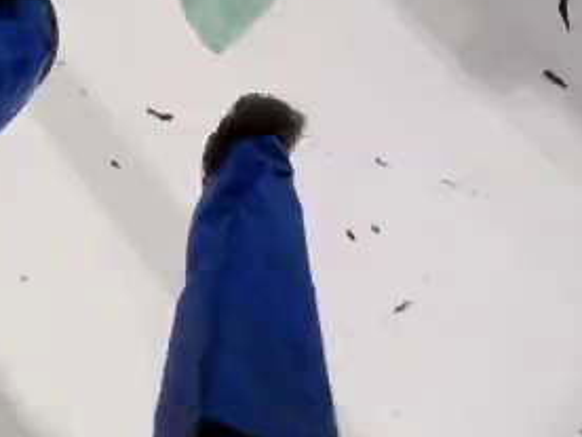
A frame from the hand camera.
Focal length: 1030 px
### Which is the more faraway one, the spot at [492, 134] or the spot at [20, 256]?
The spot at [20, 256]

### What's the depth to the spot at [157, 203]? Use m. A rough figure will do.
0.31 meters

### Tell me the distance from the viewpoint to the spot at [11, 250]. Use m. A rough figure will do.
0.37 meters

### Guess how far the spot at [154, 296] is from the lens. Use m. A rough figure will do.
0.33 meters

